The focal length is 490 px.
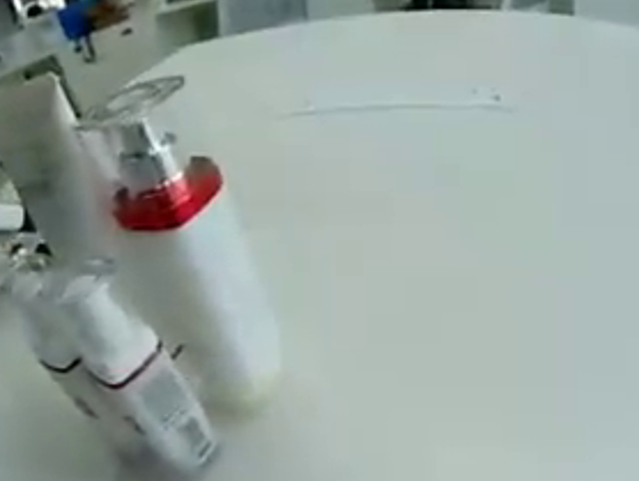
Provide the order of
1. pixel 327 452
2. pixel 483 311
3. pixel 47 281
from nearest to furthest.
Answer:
1. pixel 47 281
2. pixel 327 452
3. pixel 483 311

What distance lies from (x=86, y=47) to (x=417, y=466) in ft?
10.068

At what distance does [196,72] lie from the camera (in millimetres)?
885

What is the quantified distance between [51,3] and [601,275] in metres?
6.131

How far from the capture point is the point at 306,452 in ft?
0.717

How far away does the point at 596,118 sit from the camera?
18.42 inches

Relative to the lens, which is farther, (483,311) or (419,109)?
(419,109)

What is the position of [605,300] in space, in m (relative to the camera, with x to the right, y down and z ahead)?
(0.180, 0.028, 0.265)

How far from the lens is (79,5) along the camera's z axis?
2.574 m

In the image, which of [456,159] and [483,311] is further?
[456,159]

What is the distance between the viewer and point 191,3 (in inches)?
94.71

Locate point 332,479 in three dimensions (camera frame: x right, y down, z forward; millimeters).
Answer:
(8, 109, 205)

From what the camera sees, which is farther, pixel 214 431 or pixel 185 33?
pixel 185 33

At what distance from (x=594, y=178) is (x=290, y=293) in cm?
28.0

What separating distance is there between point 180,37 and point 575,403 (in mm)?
2735

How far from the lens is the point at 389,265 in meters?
0.321

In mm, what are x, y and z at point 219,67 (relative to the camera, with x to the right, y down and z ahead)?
(-176, -331, 865)

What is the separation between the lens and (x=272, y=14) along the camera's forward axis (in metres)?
1.849

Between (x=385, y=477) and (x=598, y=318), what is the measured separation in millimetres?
161

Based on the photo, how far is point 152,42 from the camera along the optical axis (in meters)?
2.443

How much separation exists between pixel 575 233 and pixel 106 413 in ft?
1.052

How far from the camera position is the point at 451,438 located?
0.212 metres

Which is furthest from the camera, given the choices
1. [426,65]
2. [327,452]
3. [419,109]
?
[426,65]
